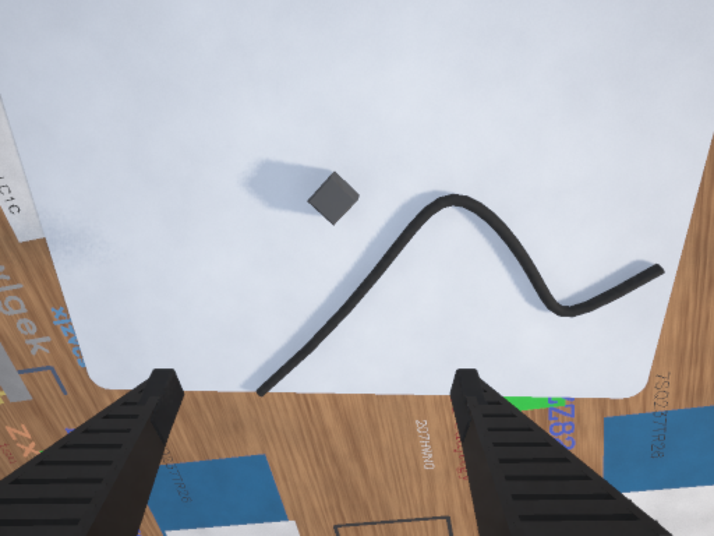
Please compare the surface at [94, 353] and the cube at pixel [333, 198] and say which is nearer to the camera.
cube at pixel [333, 198]

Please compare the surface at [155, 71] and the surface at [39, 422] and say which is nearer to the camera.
surface at [155, 71]

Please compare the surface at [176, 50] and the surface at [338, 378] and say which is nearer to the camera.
surface at [176, 50]

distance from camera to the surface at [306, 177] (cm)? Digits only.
20.1

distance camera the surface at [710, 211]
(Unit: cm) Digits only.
19.4

